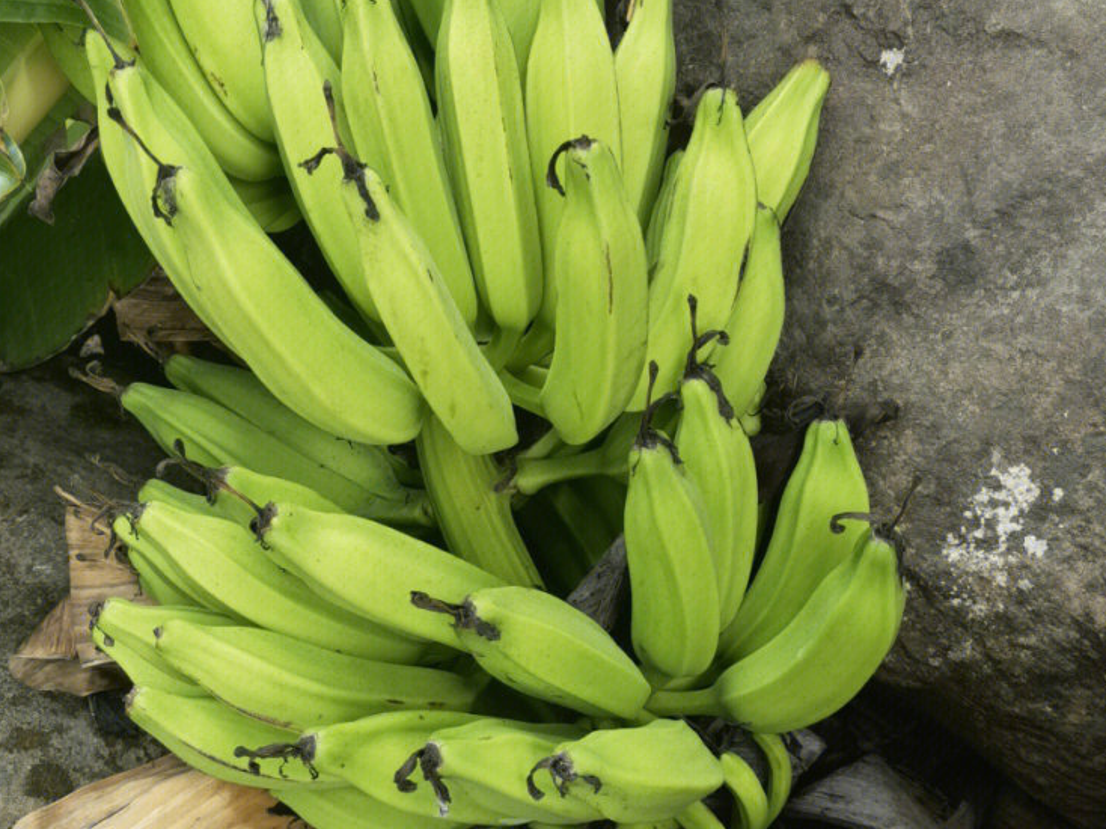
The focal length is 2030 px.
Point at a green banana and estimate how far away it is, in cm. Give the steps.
Position in the image: (241, 267)
Endpoints: (89, 38), (384, 440)
Apparent size = √((384 − 89)² + (440 − 38)²) = 499 px
Actual size ≈ 18.4 cm
Distance = focal length × actual size ÷ apparent size = 2030 × 18.4 ÷ 499 = 74.9 cm
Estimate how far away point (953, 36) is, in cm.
83.2
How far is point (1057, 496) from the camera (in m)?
0.80
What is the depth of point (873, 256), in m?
0.84
